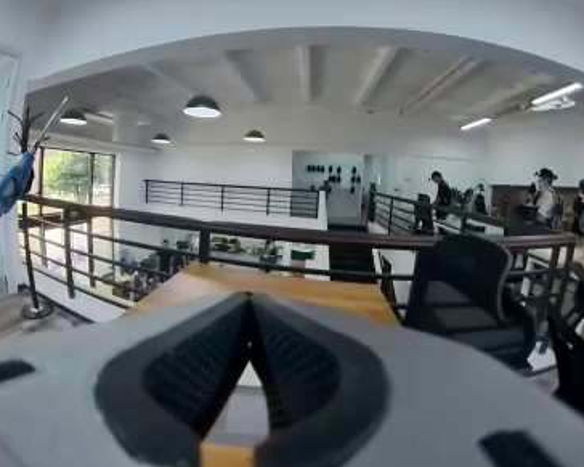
spatial distance point 124,127 to point 328,108 (m) = 5.3
point 328,108 minus point 416,16 depth (m) = 5.2
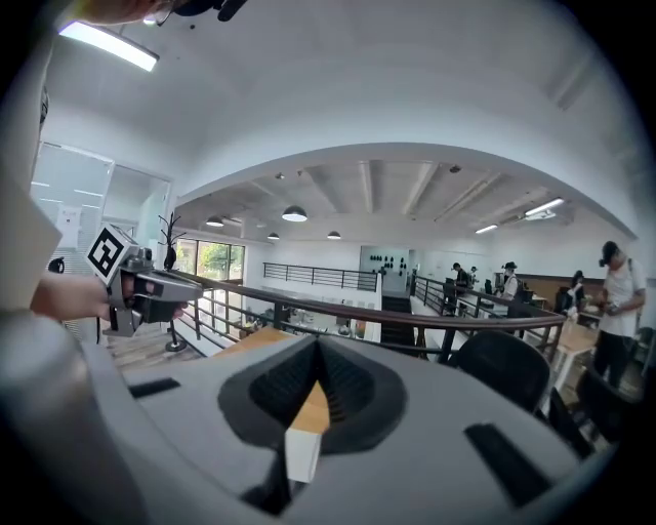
spatial distance point 302,238 to point 372,185 (m) = 3.9
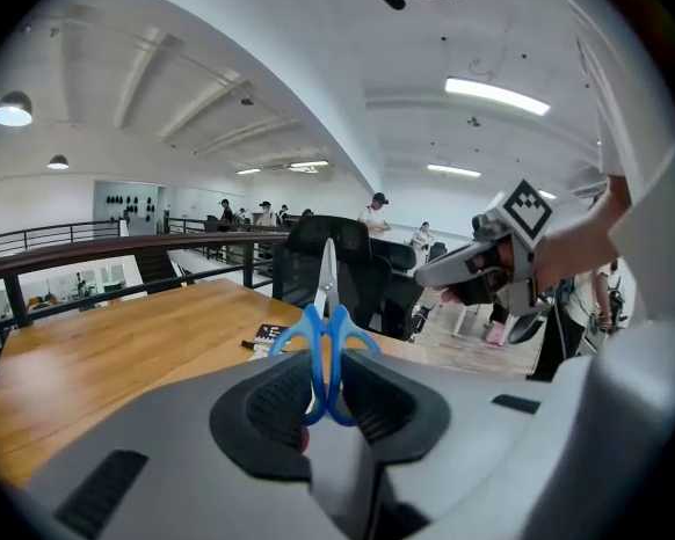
spatial distance point 193,364 to point 393,121 (m) = 4.6
